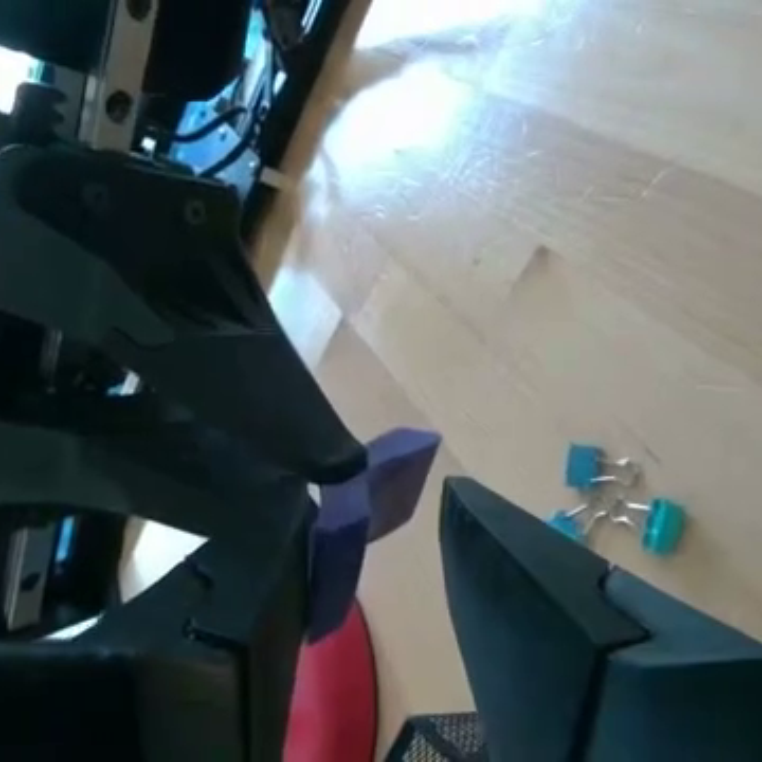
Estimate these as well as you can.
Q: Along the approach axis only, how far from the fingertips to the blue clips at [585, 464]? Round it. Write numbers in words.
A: twelve centimetres
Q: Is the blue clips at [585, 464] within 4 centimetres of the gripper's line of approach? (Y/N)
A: N
